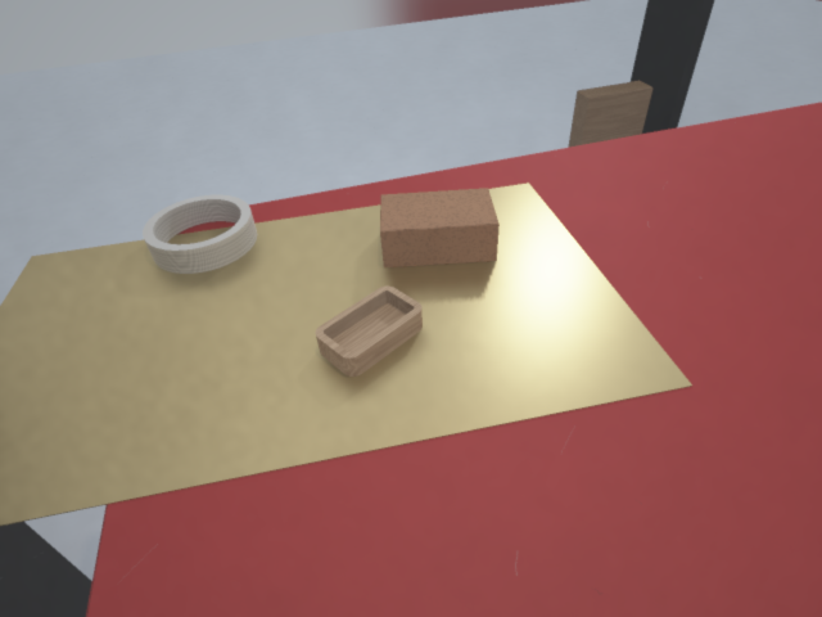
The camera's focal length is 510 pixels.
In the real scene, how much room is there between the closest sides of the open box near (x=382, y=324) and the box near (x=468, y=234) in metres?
~0.05 m
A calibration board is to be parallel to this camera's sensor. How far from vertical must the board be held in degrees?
~41 degrees
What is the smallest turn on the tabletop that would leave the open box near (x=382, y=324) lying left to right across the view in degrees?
~45 degrees
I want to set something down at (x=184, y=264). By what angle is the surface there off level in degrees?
~90 degrees
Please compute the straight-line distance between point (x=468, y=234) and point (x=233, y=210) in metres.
~0.23 m
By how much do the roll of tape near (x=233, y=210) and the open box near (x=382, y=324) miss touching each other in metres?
~0.14 m
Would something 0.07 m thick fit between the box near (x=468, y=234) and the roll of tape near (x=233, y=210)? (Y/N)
Y
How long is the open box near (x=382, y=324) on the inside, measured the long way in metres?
~0.06 m
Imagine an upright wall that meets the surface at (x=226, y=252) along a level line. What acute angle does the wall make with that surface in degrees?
~0 degrees
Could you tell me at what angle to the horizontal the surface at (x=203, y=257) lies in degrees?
~90 degrees
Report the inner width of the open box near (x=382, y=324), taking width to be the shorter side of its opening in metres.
~0.03 m
